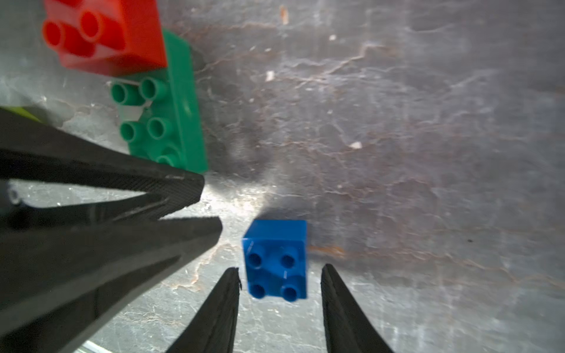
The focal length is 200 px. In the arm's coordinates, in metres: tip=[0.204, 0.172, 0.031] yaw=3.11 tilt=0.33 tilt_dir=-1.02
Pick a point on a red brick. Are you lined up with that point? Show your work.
Red brick: at (107, 37)
Where the gripper would land: (280, 282)
Error right in the image ≈ -0.055 m
Error up in the image ≈ 0.096 m
Image right, in the arm's axes = (cos(yaw), sin(yaw)) = (cos(3.11), sin(3.11)) = (-1.000, 0.032)
Image up, in the arm's axes = (-sin(yaw), cos(yaw)) = (-0.032, -1.000)
Move = error right · image right + error up · image up = -0.055 · (-1.000, 0.032) + 0.096 · (-0.032, -1.000) = (0.052, -0.098) m
New position = tip + move = (0.204, 0.172) + (0.052, -0.098) = (0.256, 0.074) m
Length of the move = √(0.052² + (-0.098)²) = 0.111 m
Lined up (within 0.02 m)? 0.111 ≥ 0.02, so no
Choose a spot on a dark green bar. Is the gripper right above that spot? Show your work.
Dark green bar: at (180, 107)
Where the gripper would land: (280, 282)
Error right in the image ≈ -0.048 m
Error up in the image ≈ 0.078 m
Image right, in the arm's axes = (cos(yaw), sin(yaw)) = (cos(3.11), sin(3.11)) = (-1.000, 0.032)
Image up, in the arm's axes = (-sin(yaw), cos(yaw)) = (-0.032, -1.000)
Move = error right · image right + error up · image up = -0.048 · (-1.000, 0.032) + 0.078 · (-0.032, -1.000) = (0.046, -0.080) m
New position = tip + move = (0.204, 0.172) + (0.046, -0.080) = (0.250, 0.092) m
Length of the move = √(0.046² + (-0.080)²) = 0.092 m
Lined up (within 0.02 m)? 0.092 ≥ 0.02, so no
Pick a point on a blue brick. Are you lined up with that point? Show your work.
Blue brick: at (274, 259)
Where the gripper would land: (280, 282)
Error right in the image ≈ -0.002 m
Error up in the image ≈ 0.011 m
Image right, in the arm's axes = (cos(yaw), sin(yaw)) = (cos(3.11), sin(3.11)) = (-1.000, 0.032)
Image up, in the arm's axes = (-sin(yaw), cos(yaw)) = (-0.032, -1.000)
Move = error right · image right + error up · image up = -0.002 · (-1.000, 0.032) + 0.011 · (-0.032, -1.000) = (0.002, -0.011) m
New position = tip + move = (0.204, 0.172) + (0.002, -0.011) = (0.206, 0.161) m
Length of the move = √(0.002² + (-0.011)²) = 0.011 m
Lined up (within 0.02 m)? 0.011 < 0.02, so yes
